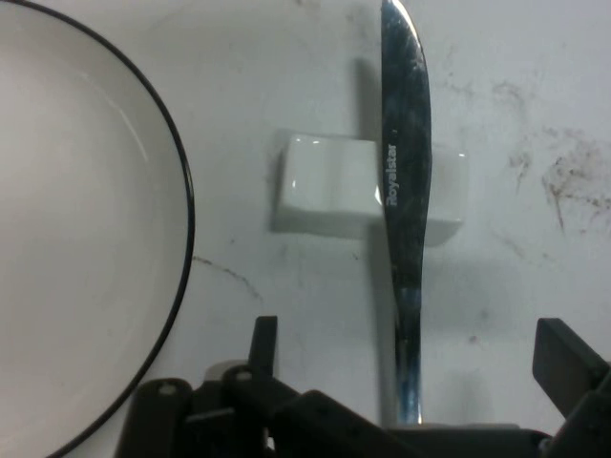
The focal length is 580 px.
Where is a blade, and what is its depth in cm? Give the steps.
Pixel: (406, 99)
Edges: (385, 211), (427, 211)
Size in pixels = 427 - 385 = 42 px
Real size ≈ 1.5 cm
Depth = focal length × real size / size in pixels = 580 × 1.5 / 42 = 20.7 cm
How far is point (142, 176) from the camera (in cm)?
22.1
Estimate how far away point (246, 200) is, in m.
0.227
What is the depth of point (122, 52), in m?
0.238
